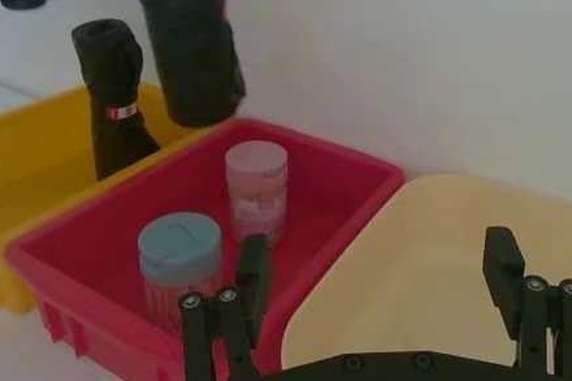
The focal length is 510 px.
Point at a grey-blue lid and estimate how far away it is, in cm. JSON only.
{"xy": [180, 245], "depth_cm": 31.2}
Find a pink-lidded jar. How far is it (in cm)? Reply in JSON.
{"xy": [255, 164], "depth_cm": 40.6}
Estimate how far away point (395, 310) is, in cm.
38.8
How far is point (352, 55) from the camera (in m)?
0.44
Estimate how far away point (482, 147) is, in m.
0.42
